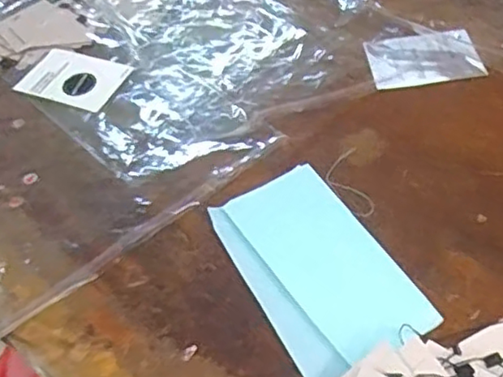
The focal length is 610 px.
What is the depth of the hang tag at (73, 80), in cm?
56.9
